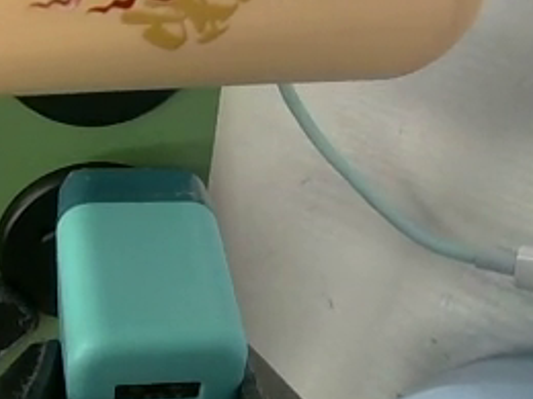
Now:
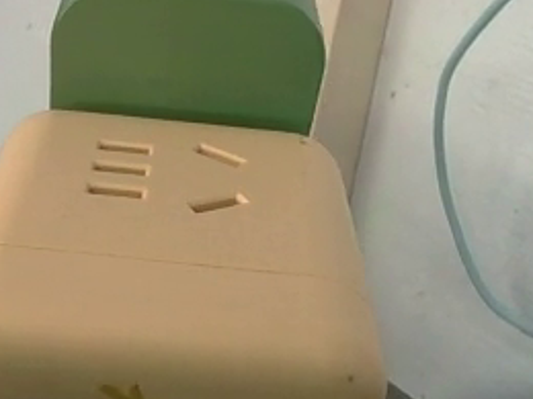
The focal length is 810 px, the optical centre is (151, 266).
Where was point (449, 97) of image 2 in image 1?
out of view
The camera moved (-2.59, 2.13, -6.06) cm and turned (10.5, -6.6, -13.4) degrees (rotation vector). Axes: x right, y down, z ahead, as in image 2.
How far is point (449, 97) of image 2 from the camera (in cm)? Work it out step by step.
Match in image 1: out of view, so can't triangulate
Estimated depth ≈ 28.7 cm
